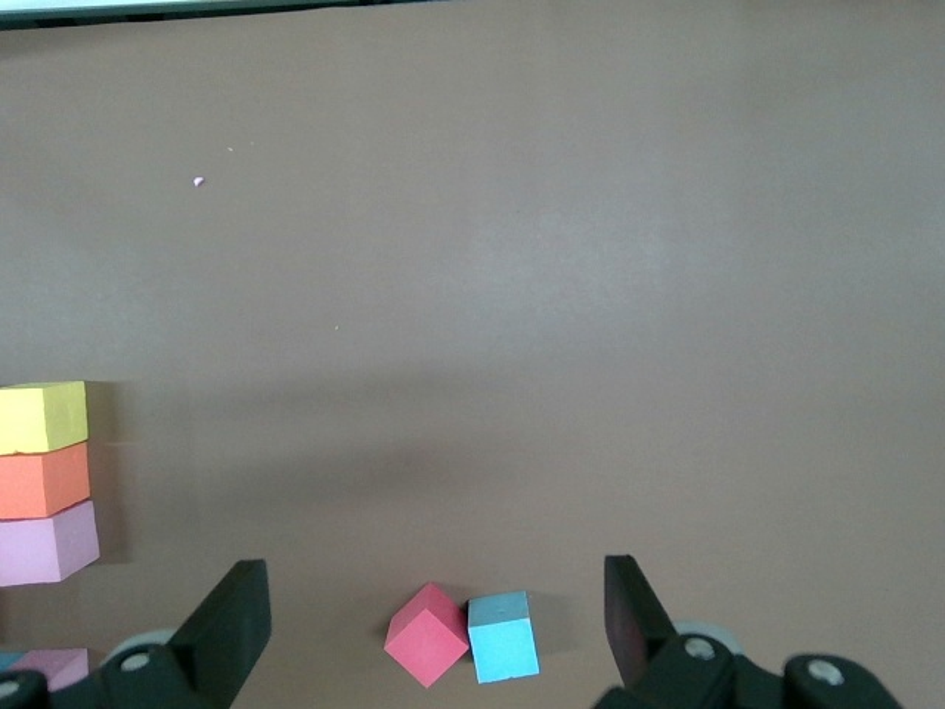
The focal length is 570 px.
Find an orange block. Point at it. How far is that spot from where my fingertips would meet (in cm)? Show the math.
Where the fingertips would meet: at (438, 564), depth ≈ 16.4 cm
Orange block: at (40, 483), depth ≈ 53.7 cm
Forward = object depth − fingertip depth = 53.7 − 16.4 = 37.3 cm
Right of the fingertips ≈ -40.3 cm
Down from the fingertips ≈ 6.1 cm
Total distance = √(forward² + right² + down²) = √(37.3² + (-40.3)² + 6.1²) = 55.3 cm
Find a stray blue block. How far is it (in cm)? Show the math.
Location: (499, 621)
Edges: (470, 642), (532, 632)
Size in the image = √((532 − 470)² + (642 − 632)²) = 63 px
Actual size ≈ 6.2 cm
Distance = focal length × actual size ÷ size in the image = 570 × 6.2 ÷ 63 = 56.1 cm
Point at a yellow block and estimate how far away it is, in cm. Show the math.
Location: (45, 420)
Edges: (41, 383), (44, 450)
Size in the image = √((44 − 41)² + (450 − 383)²) = 67 px
Actual size ≈ 6.4 cm
Distance = focal length × actual size ÷ size in the image = 570 × 6.4 ÷ 67 = 54.4 cm
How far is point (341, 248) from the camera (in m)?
0.584
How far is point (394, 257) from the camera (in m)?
0.585
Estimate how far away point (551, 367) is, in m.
0.594
